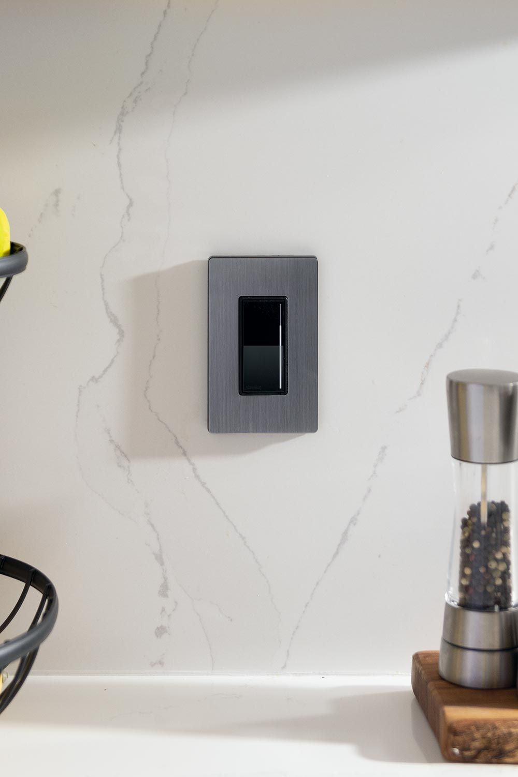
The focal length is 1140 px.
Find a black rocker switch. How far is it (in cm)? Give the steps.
Location: (262, 345)
Edges: (262, 297), (262, 393)
Apparent span = 393 - 297 = 96 px
Actual span ≈ 6.5 cm
Distance = focal length * actual span / apparent span = 1140 * 6.5 / 96 = 77.2 cm
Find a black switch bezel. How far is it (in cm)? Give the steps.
Location: (286, 346)
Edges: (263, 295), (263, 396)
Apparent span = 396 - 295 = 101 px
Actual span ≈ 6.8 cm
Distance = focal length * actual span / apparent span = 1140 * 6.8 / 101 = 76.8 cm
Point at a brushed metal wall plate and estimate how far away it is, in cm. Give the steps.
Location: (298, 337)
Edges: (261, 430), (264, 256)
Apparent span = sqrt((264 - 261)^2 + (430 - 256)^2) = 174 px
Actual span ≈ 11.7 cm
Distance = focal length * actual span / apparent span = 1140 * 11.7 / 174 = 76.7 cm
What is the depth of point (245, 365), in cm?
76.3
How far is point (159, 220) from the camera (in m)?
0.763
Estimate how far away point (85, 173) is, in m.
0.760
